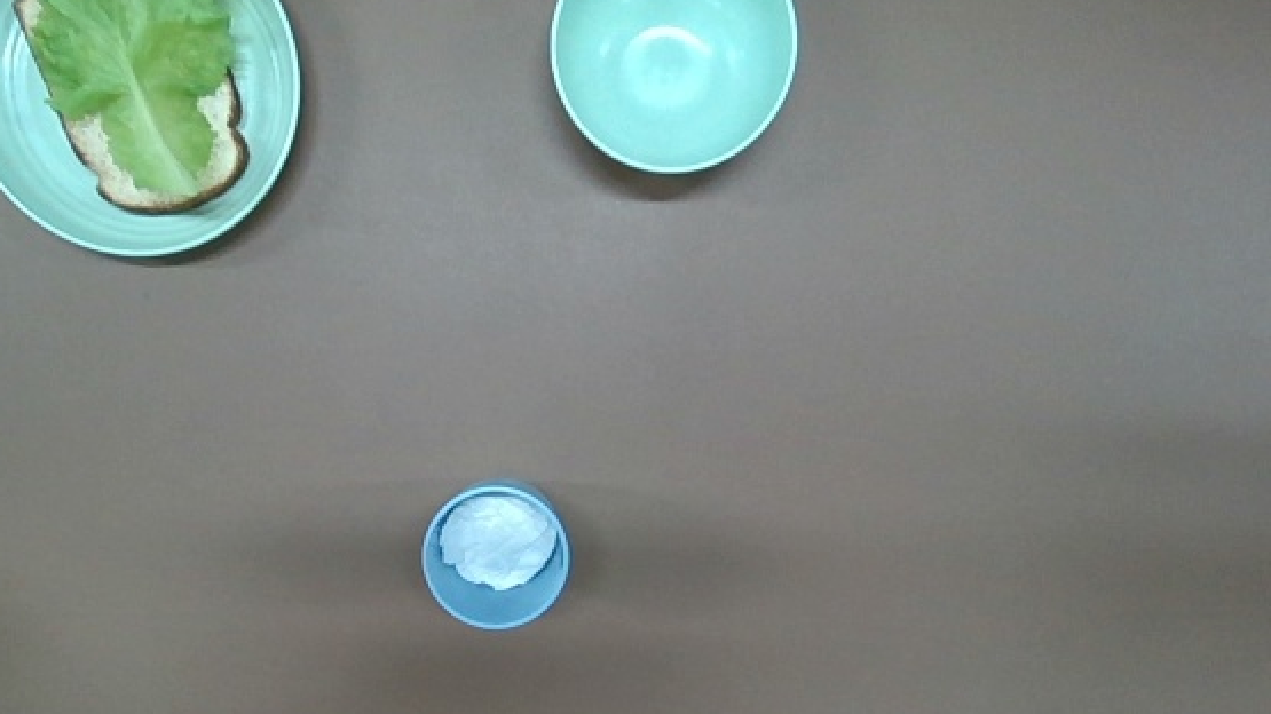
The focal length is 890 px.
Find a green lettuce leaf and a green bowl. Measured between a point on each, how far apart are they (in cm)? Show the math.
Green lettuce leaf: at (133, 42), depth ≈ 49.2 cm
Green bowl: at (672, 42), depth ≈ 52.0 cm
Difference across the image ≈ 30.5 cm
Depth difference = 52.0 − 49.2 = 2.8 cm
Distance = √(difference across the image² + depth difference²) = √(30.5² + 2.8²) = 30.6 cm
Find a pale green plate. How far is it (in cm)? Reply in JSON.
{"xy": [17, 136], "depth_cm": 52.2}
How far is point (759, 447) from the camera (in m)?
0.570
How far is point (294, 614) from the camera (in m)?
0.587
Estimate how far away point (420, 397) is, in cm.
56.3
